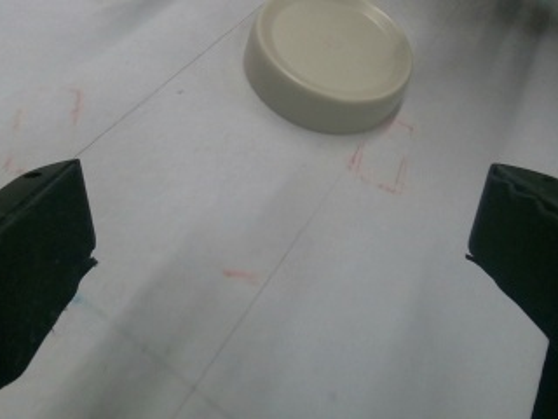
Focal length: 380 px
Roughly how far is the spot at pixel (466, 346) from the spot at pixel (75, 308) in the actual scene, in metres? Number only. 0.146
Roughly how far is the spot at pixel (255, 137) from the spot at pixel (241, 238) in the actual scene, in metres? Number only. 0.051
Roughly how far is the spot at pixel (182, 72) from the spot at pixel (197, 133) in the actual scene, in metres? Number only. 0.037
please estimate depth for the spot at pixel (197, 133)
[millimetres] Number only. 168
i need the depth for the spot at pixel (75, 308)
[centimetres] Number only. 12.5
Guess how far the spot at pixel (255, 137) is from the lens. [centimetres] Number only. 17.4
